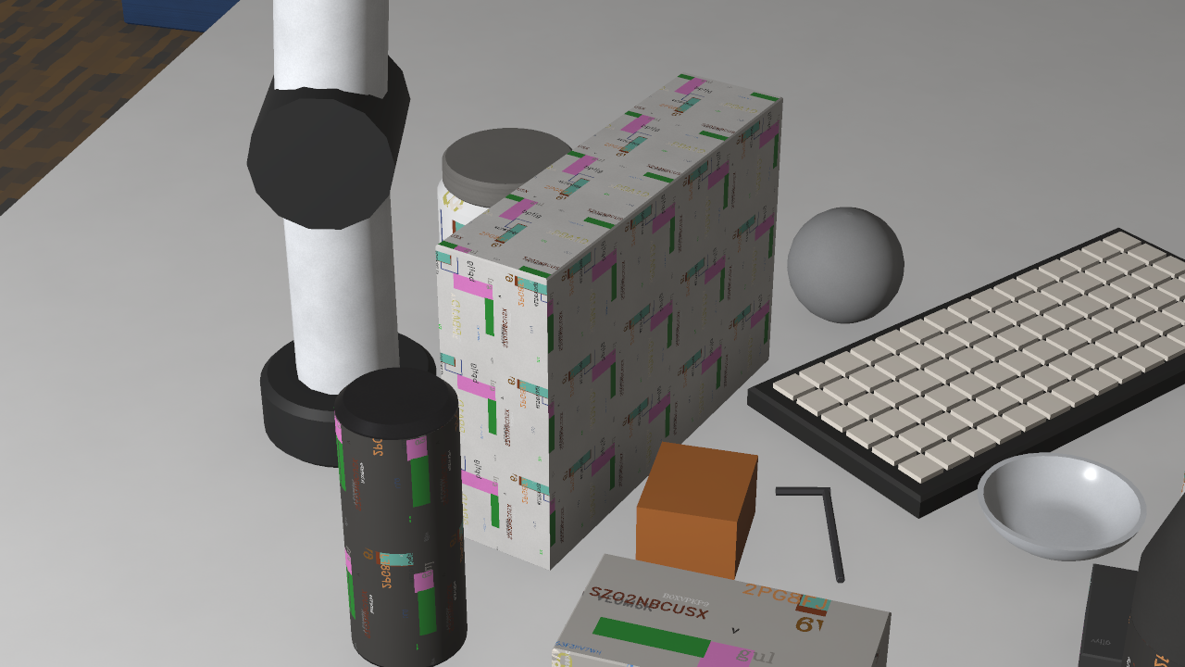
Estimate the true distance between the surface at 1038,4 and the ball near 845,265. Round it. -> 0.55 m
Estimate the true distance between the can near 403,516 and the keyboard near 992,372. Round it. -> 0.38 m
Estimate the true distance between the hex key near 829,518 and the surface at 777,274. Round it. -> 0.25 m
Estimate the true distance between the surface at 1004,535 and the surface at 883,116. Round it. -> 0.50 m
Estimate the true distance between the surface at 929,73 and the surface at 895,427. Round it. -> 0.49 m
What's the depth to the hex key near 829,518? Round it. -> 1.02 m
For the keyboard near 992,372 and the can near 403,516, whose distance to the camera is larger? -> the keyboard
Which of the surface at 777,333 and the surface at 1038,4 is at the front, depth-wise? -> the surface at 777,333
